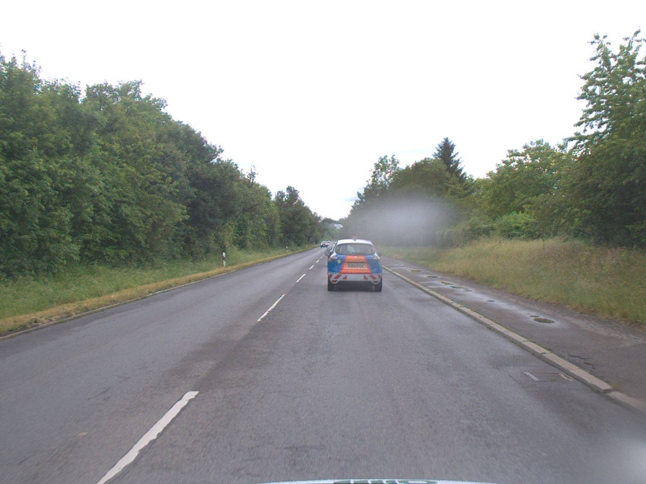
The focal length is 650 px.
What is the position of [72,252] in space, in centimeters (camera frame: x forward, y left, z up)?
(2304, 867, -34)

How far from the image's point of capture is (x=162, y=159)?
124 feet

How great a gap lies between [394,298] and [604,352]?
9571mm

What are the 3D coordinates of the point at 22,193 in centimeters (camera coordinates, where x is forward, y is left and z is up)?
(2040, 919, 141)

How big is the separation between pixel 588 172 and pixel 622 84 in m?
3.24

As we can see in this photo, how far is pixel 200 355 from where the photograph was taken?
895 centimetres

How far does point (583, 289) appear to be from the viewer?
40.5 feet

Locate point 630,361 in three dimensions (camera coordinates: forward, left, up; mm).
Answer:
(7914, -3805, -1408)

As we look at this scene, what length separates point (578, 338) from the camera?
9745 millimetres

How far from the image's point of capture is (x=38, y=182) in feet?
70.2

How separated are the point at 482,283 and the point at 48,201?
15115 mm

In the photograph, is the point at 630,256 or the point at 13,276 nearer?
the point at 630,256

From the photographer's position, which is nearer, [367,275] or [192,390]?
[192,390]

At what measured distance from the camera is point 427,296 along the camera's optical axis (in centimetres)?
1863

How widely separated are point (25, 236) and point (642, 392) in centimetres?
2063

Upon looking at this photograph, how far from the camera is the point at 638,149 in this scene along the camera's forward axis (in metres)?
17.6

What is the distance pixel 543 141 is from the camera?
50.7 metres

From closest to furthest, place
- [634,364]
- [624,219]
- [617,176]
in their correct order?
[634,364], [617,176], [624,219]

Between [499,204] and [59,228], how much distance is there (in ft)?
120

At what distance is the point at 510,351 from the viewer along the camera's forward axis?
914 centimetres

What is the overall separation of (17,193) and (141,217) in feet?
31.8

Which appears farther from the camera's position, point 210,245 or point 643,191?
point 210,245

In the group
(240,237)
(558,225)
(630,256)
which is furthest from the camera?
(240,237)
